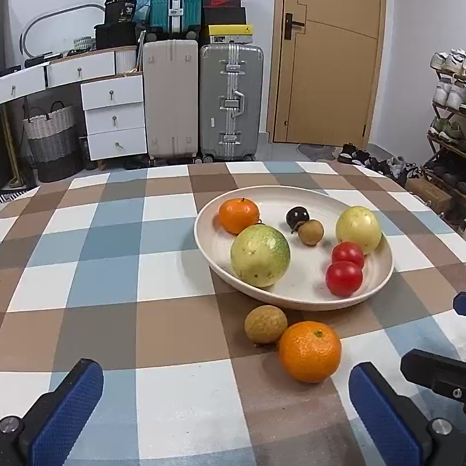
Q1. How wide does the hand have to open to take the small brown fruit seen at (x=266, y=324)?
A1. 3.6 cm

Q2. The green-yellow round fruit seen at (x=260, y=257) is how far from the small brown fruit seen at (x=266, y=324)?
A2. 6.1 cm

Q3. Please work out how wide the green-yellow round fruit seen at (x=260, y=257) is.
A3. 5.5 cm

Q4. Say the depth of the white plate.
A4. 24.1 cm

